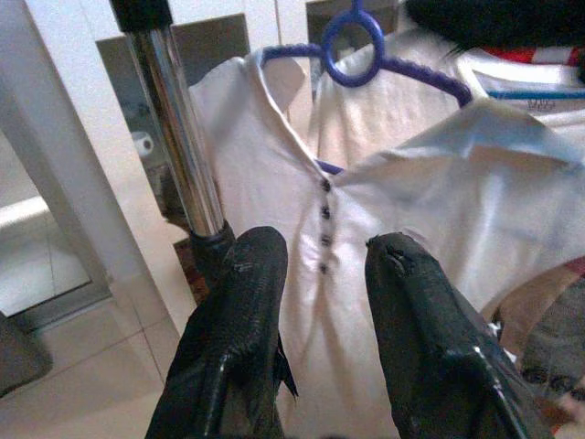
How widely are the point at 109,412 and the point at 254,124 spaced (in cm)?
87.1

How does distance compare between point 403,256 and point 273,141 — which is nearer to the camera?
point 403,256

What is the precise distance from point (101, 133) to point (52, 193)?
17.17 inches

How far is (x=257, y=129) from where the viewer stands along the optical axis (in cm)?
32.1

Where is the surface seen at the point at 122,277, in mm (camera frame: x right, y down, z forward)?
(-497, 167, 1075)

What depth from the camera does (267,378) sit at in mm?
65

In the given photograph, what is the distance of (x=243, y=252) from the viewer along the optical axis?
0.08m

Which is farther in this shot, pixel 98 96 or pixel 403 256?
pixel 98 96

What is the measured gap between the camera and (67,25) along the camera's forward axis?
50.7 cm

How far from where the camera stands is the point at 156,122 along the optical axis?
0.657 feet

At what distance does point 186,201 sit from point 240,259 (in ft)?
0.54

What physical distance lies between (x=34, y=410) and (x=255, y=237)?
111.4 cm

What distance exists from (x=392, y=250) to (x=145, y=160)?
67.9cm

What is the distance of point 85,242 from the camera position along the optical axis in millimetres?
1002

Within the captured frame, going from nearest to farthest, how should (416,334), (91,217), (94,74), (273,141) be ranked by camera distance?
(416,334) → (273,141) → (94,74) → (91,217)

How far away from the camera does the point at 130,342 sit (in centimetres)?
101.8

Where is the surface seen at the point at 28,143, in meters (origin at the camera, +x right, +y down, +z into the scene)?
(-0.613, -0.176, 0.855)

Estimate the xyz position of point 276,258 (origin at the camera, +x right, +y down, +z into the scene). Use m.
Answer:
(-0.004, 0.008, 0.082)

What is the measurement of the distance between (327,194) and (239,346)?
0.24 meters

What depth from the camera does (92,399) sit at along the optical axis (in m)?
0.90

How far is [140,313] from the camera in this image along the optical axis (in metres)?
1.08

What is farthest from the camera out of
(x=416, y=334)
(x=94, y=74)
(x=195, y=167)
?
(x=94, y=74)

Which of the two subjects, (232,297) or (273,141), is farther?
(273,141)
